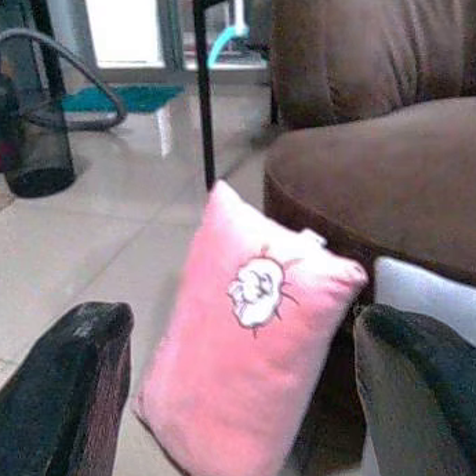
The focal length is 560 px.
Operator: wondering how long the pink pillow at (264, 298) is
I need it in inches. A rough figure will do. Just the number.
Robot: 13
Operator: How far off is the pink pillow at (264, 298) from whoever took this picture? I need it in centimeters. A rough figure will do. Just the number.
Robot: 62
